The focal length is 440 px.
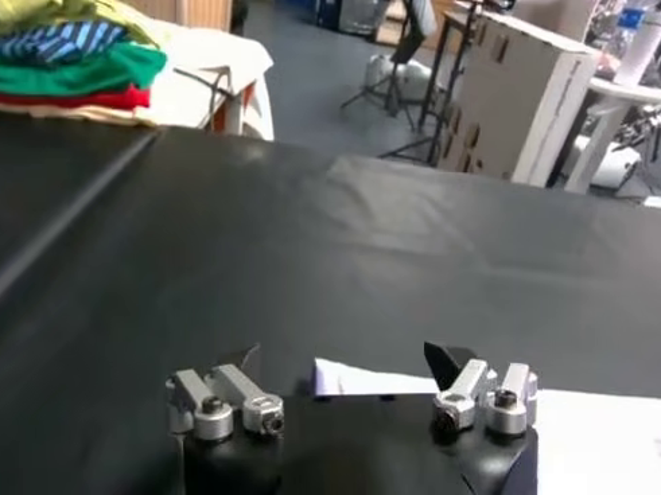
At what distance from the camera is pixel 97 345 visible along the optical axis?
267mm

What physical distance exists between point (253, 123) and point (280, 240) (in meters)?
0.789

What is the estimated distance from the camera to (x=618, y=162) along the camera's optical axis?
262.2cm

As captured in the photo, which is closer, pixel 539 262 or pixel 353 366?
pixel 353 366

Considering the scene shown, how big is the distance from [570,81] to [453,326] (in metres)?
1.089

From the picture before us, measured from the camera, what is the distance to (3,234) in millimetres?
335

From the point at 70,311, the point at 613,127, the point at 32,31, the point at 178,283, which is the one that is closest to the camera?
the point at 70,311

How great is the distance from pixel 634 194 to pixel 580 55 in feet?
6.824

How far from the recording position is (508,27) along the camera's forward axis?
1.418 metres

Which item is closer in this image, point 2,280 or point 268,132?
point 2,280

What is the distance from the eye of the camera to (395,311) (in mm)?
335

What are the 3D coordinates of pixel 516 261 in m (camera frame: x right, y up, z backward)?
(0.175, -0.013, -0.417)

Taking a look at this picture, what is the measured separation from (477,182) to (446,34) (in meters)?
2.769

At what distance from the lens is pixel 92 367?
10.02 inches

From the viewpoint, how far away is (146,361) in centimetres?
26.4

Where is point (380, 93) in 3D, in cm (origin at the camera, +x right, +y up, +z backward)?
(39.8, 123.3, -354.6)

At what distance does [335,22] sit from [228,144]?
19.959 ft

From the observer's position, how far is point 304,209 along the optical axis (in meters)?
0.433

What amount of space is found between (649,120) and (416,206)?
6.675ft

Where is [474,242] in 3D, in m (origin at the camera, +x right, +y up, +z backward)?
(0.140, 0.005, -0.431)

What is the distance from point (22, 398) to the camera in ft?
0.761

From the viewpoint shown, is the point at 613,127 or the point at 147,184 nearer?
the point at 147,184

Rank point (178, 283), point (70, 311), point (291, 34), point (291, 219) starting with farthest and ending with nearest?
point (291, 34), point (291, 219), point (178, 283), point (70, 311)
